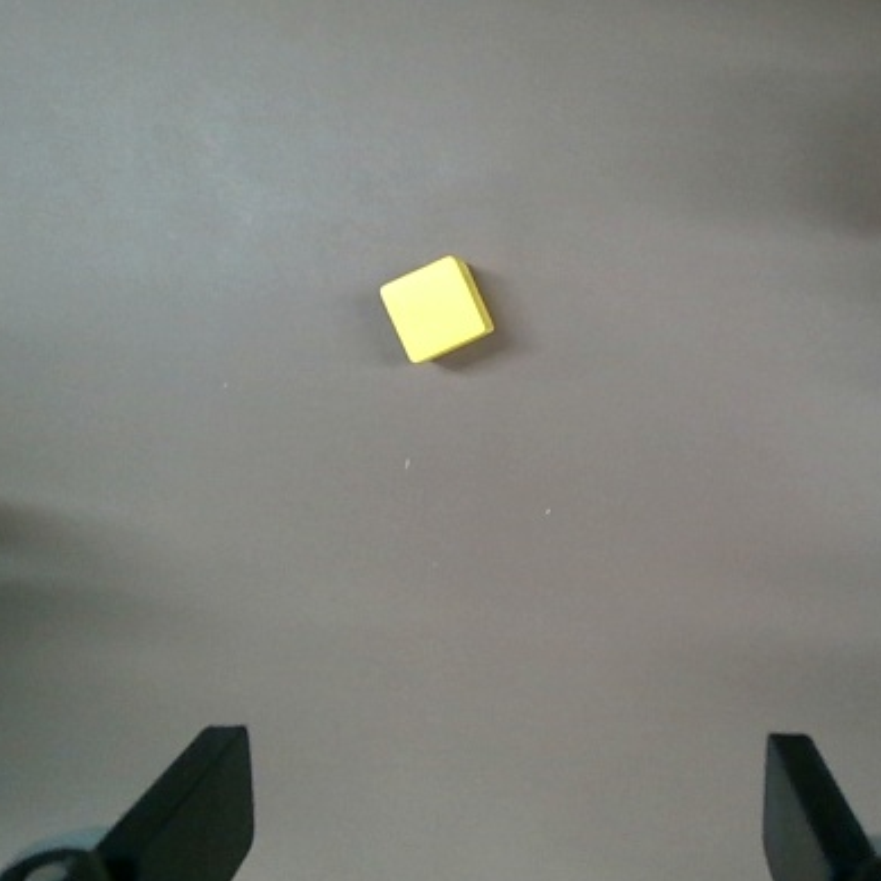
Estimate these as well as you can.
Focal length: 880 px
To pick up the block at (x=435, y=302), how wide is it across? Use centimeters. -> 5.5
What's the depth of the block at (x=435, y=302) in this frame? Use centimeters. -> 51.5
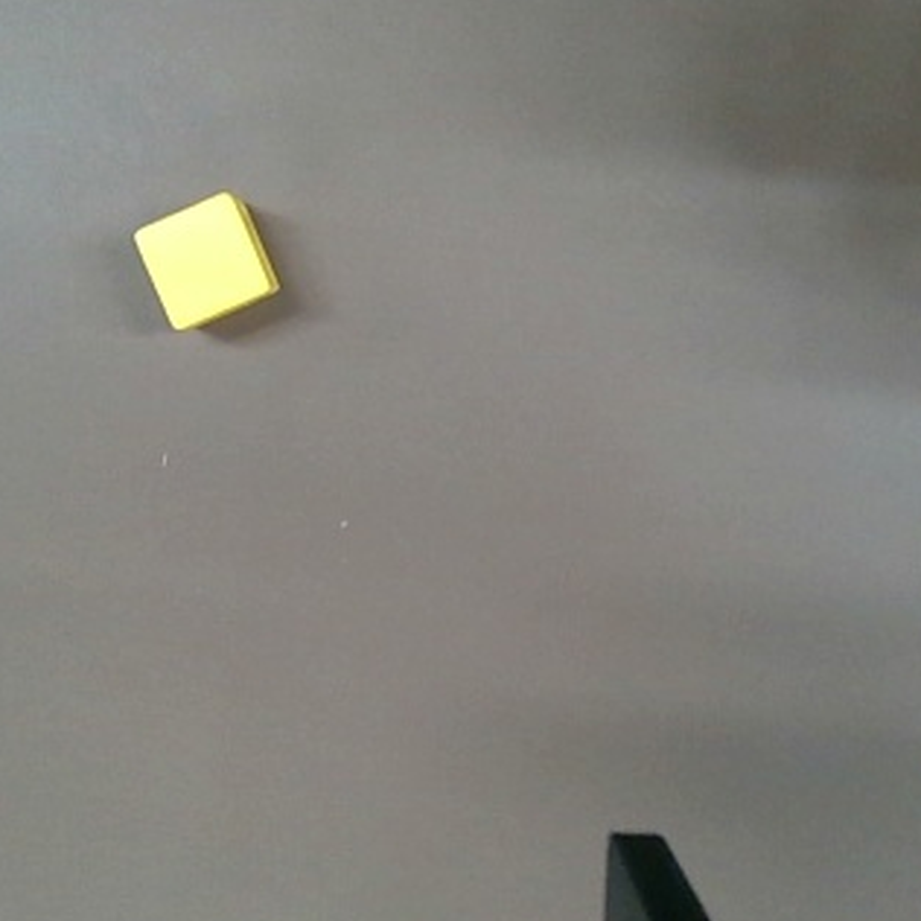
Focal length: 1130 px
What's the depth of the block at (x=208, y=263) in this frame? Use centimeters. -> 51.6
